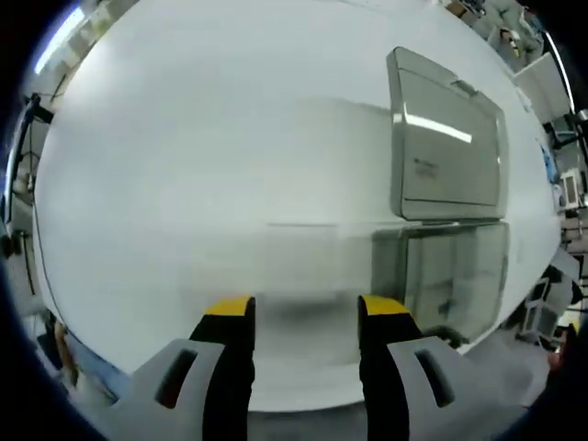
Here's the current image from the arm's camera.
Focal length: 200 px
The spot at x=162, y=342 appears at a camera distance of 0.12 meters.
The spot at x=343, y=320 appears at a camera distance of 0.14 meters.
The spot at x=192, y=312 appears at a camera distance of 0.12 meters.
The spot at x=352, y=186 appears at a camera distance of 0.15 meters.
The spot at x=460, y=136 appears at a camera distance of 0.11 meters.
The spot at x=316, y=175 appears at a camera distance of 0.14 meters.
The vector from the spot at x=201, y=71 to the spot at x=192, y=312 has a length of 0.22 meters.
